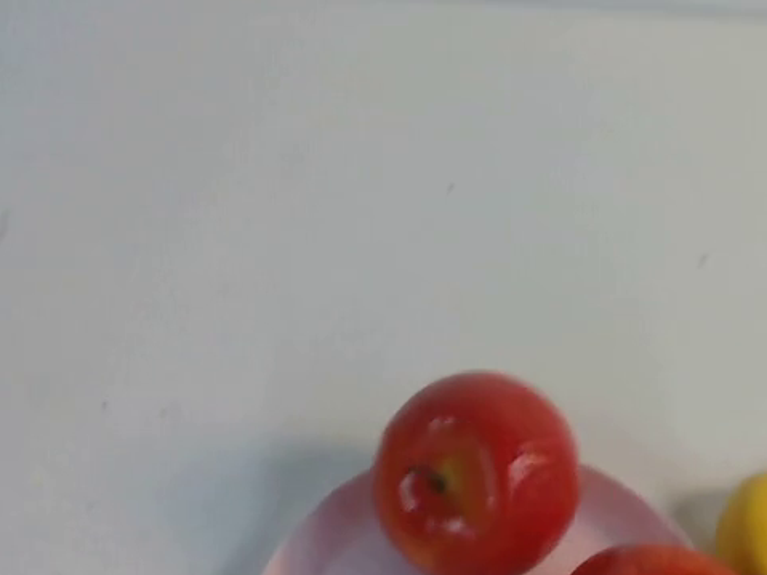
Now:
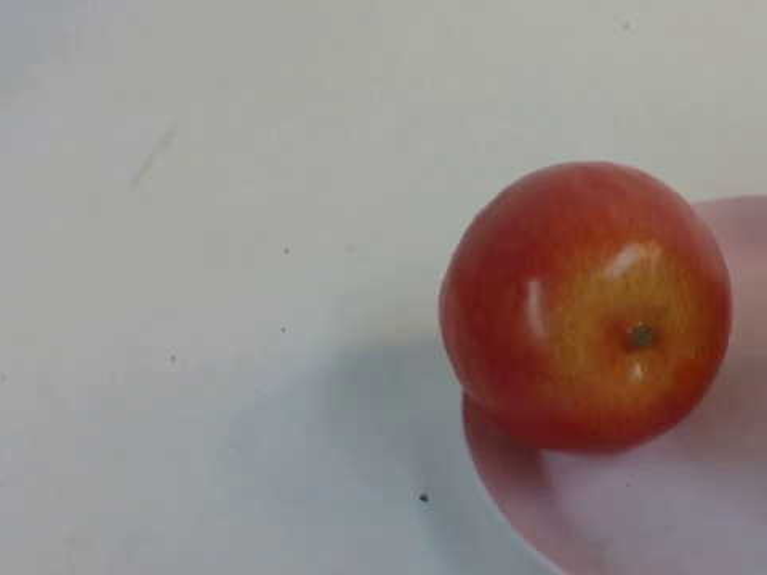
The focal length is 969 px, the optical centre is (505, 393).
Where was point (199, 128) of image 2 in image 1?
[35, 229]
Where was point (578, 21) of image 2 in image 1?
[411, 178]
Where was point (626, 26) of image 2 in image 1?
[451, 194]
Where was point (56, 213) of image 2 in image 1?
out of view
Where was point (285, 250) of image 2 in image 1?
[113, 398]
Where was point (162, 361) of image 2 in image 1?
out of view
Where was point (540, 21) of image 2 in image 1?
[376, 169]
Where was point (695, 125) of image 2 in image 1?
[493, 324]
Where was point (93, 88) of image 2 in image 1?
out of view
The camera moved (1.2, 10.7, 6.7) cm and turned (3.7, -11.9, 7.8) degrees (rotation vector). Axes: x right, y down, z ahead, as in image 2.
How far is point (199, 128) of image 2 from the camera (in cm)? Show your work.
Match in image 1: (35, 229)
Lens distortion: small
Corrected for the turn = (35, 229) rotated by (-3.7, 11.9, -7.8) degrees = (254, 349)
Parallax in y = 349 - 128 = 221 px
Pixels from centre = 349 - 393 = -44 px
Depth = (focal length * move down - pixels from centre * move ahead) / parallax = (969 * 10.7 - (-44) * 6.7) / 221 = (10368.3 - (-294.8)) / 221 = 10663.1 / 221 = 48.2 cm
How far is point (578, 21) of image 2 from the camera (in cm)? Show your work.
Match in image 1: (411, 178)
Lens distortion: small
Corrected for the turn = (411, 178) rotated by (-3.7, 11.9, -7.8) degrees = (589, 244)
Parallax in y = 244 - 21 = 223 px
Pixels from centre = 244 - 393 = -149 px
Depth = (focal length * move down - pixels from centre * move ahead) / parallax = (969 * 10.7 - (-149) * 6.7) / 223 = (10368.3 - (-998.3)) / 223 = 11366.6 / 223 = 51.0 cm
